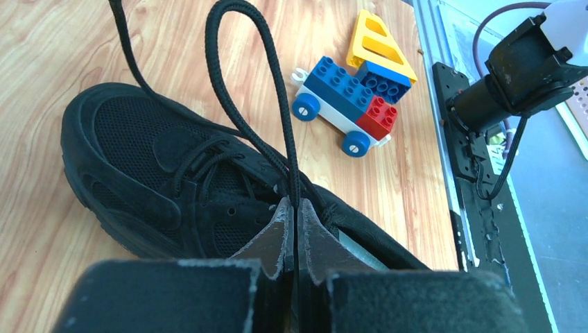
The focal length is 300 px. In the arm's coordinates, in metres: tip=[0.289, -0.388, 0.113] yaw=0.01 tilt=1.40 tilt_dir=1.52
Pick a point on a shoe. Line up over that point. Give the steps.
Shoe: at (180, 190)
Where the gripper would land: (249, 249)
Gap right in the picture ≈ -0.056 m
Gap up in the picture ≈ 0.009 m
Picture right, in the arm's axes = (cos(yaw), sin(yaw)) = (cos(0.01), sin(0.01)) = (1.000, 0.010)
Picture up, in the arm's axes = (-sin(yaw), cos(yaw)) = (-0.010, 1.000)
Move = gap right × picture right + gap up × picture up = -0.056 × (1.000, 0.010) + 0.009 × (-0.010, 1.000) = (-0.056, 0.008) m
New position = tip + move = (0.289, -0.388) + (-0.056, 0.008) = (0.233, -0.380) m
Length of the move = √((-0.056)² + 0.008²) = 0.057 m
Lined up before moving (within 0.02 m)? 0.057 ≥ 0.02, so no
